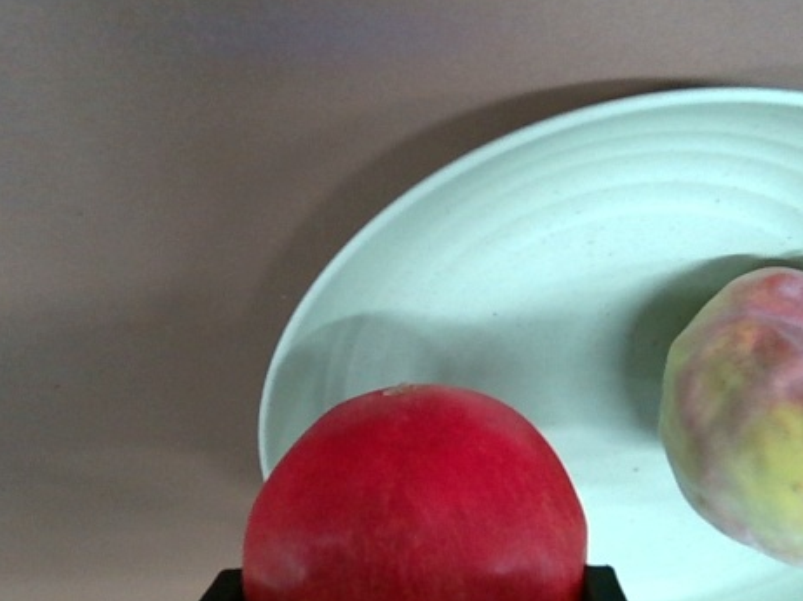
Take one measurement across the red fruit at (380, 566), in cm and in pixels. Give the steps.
Physical span ≈ 6.9 cm
Endpoints: (245, 555), (580, 584)
Apparent span = √((580 - 245)² + (584 - 555)²) = 336 px
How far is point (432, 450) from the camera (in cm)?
13.5
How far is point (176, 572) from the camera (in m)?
0.263
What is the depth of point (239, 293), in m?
0.187
